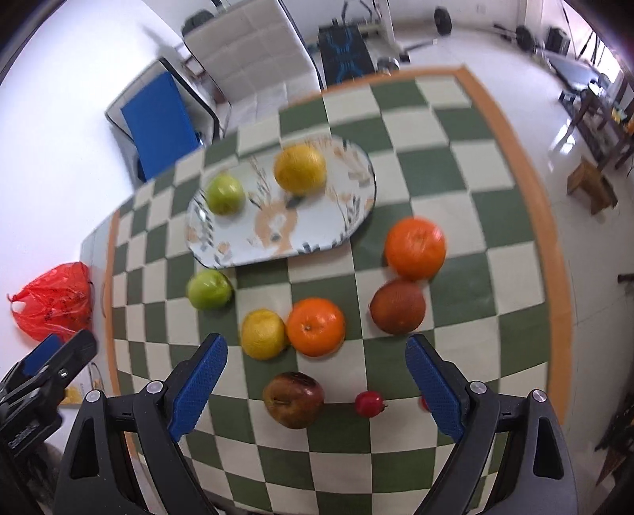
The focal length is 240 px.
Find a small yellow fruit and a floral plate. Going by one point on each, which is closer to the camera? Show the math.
Small yellow fruit: at (300, 165), depth ≈ 25.3 cm
Floral plate: at (278, 224), depth ≈ 31.0 cm
Comparison: 25.3 < 31.0
Closer to the camera: small yellow fruit
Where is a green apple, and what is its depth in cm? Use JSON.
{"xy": [210, 290], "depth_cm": 28.2}
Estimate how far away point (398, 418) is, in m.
0.23
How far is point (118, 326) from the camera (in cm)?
41.5
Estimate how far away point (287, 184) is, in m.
0.27
